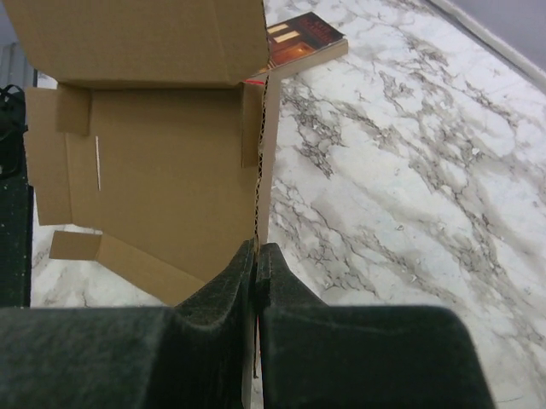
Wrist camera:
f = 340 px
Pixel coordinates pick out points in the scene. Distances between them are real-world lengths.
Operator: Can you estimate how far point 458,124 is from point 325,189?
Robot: ~20.4 centimetres
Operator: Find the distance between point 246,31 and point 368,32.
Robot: ~50.9 centimetres
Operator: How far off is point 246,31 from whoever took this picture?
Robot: ~14.8 centimetres
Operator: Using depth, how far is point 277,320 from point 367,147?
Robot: ~43.0 centimetres
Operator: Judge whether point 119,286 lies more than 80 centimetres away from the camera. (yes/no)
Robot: no
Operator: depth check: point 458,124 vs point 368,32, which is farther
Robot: point 368,32
